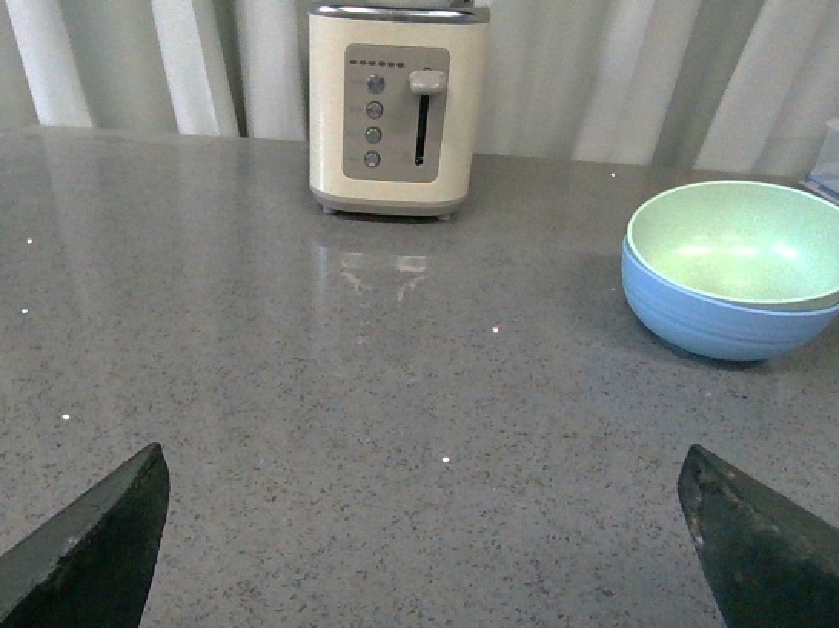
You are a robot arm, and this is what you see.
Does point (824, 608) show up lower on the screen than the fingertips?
yes
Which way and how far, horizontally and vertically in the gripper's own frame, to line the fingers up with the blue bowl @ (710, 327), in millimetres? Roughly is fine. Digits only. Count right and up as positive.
208, -113
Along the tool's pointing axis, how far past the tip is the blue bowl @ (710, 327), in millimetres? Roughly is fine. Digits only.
251
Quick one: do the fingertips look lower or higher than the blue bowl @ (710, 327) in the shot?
lower
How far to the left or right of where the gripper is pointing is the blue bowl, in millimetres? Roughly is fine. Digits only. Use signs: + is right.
208
